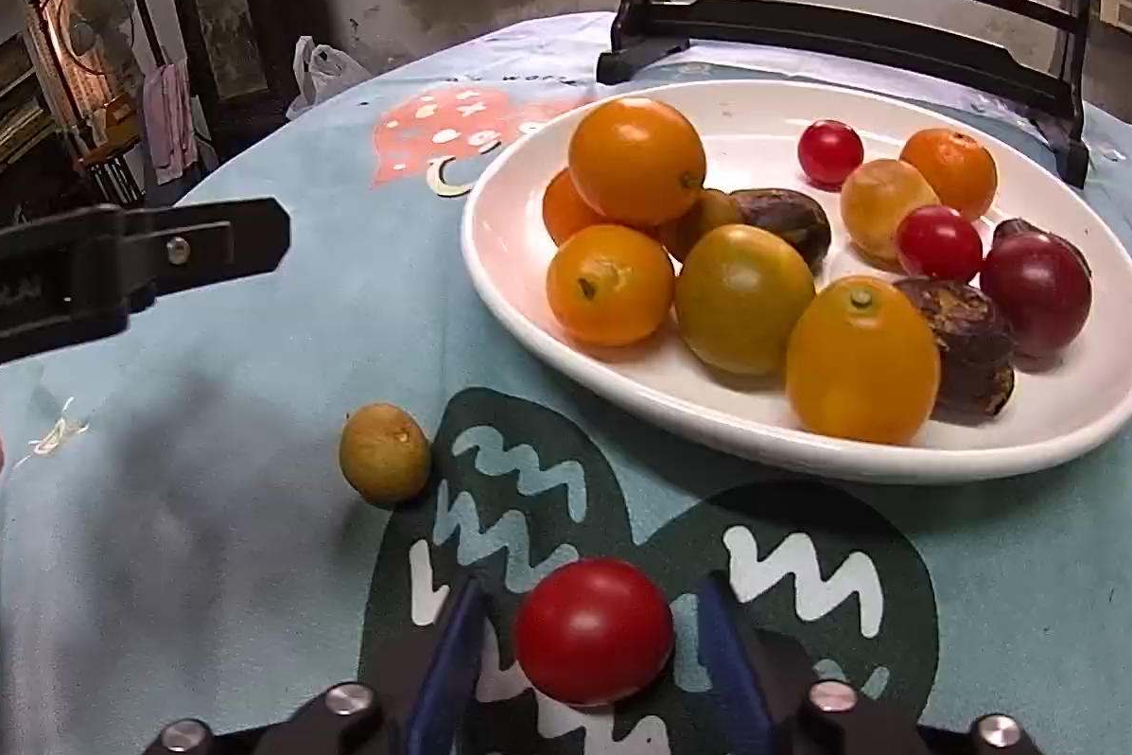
<question>If the picture were flipped upside down, would the red tomato at (596, 632) be above the small yellow-brown fruit at (383, 454)?</question>
<answer>yes</answer>
<question>If the red tomato at (596, 632) were shoved straight toward the small yellow-brown fruit at (383, 454), which way would it slide in the camera's view, right or left?</question>
<answer>left</answer>
<question>Does nudging the small yellow-brown fruit at (383, 454) on its left side, as the camera sees it, move it farther or closer, relative to the red tomato at (596, 632)?</question>
<answer>closer</answer>
